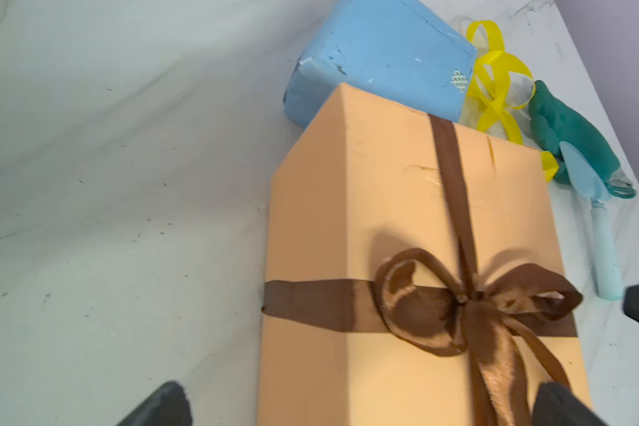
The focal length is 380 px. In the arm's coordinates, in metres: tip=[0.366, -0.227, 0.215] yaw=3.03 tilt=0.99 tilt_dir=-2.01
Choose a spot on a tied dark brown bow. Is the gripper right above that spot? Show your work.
Tied dark brown bow: at (466, 307)
Spot straight below the gripper: (238, 390)
Offset right in the image ≈ 0.081 m
Offset up in the image ≈ 0.036 m
Image right, in the arm's axes = (cos(yaw), sin(yaw)) = (cos(3.03), sin(3.03)) = (-0.994, 0.111)
Image up, in the arm's axes = (-sin(yaw), cos(yaw)) = (-0.111, -0.994)
Move = offset right × image right + offset up × image up = 0.081 × (-0.994, 0.111) + 0.036 × (-0.111, -0.994) = (-0.085, -0.027) m
Goal = tip + move = (0.366, -0.227) + (-0.085, -0.027) = (0.281, -0.254) m
Length of the move = √((-0.085)² + (-0.027)²) = 0.089 m
Lined up (within 0.02 m)? 0.089 ≥ 0.02, so no
